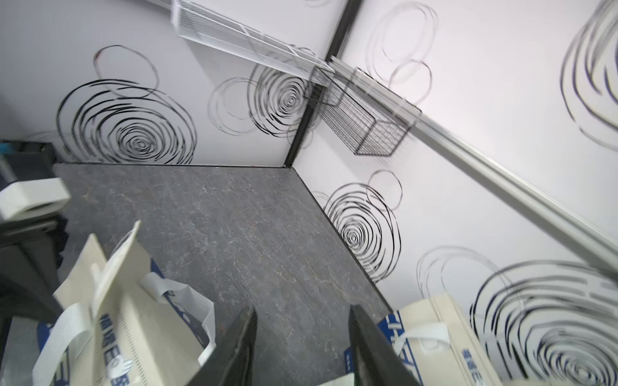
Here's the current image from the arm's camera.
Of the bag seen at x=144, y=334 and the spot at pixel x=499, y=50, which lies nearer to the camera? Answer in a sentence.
Pretty sure it's the bag seen at x=144, y=334.
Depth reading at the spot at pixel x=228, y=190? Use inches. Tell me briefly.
Maybe 26.9 inches.
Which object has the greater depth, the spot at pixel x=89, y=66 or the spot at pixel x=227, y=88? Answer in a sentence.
The spot at pixel x=227, y=88 is further.
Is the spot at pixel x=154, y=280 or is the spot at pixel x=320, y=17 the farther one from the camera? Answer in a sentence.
It would be the spot at pixel x=320, y=17.
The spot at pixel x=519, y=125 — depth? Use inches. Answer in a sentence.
I'd estimate 16.6 inches.
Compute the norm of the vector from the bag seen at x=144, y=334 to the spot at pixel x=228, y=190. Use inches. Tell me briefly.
Straight line: 21.4 inches.
